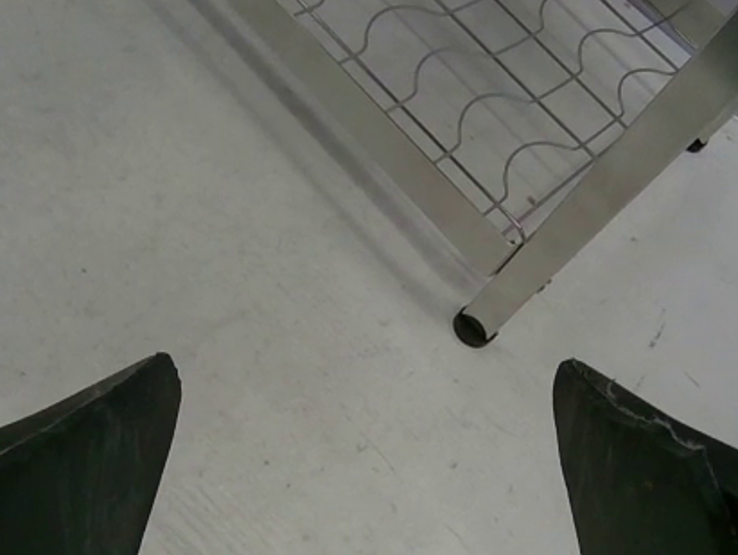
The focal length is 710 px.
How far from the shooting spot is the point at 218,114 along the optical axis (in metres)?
0.401

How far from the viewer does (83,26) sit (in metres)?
0.404

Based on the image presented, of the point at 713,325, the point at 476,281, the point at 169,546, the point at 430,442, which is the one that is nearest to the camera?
the point at 169,546

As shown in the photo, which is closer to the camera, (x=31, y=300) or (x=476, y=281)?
(x=31, y=300)

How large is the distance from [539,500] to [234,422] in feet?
0.505

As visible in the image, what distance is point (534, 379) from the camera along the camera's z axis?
0.376m

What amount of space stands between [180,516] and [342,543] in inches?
2.76

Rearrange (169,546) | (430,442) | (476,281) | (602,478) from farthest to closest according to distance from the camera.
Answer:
(476,281) → (430,442) → (169,546) → (602,478)

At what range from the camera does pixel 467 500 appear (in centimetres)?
33.2

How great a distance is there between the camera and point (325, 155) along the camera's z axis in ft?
1.343

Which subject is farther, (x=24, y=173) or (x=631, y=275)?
(x=631, y=275)

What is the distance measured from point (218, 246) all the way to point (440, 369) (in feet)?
0.426

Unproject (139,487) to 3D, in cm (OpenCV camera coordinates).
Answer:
(-4.2, 3.8, 12.8)

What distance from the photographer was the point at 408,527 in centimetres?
31.8

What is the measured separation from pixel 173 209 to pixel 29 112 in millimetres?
90

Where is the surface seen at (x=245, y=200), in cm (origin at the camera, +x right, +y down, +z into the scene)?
(-6.6, -4.1, 37.9)

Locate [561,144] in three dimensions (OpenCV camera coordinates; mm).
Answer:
(128, -88, 466)

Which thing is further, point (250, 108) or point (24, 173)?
point (250, 108)

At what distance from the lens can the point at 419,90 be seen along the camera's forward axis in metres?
0.452

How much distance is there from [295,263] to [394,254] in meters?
0.057

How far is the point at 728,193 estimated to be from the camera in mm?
502

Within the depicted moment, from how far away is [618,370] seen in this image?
395mm

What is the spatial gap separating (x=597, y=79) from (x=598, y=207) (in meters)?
0.263
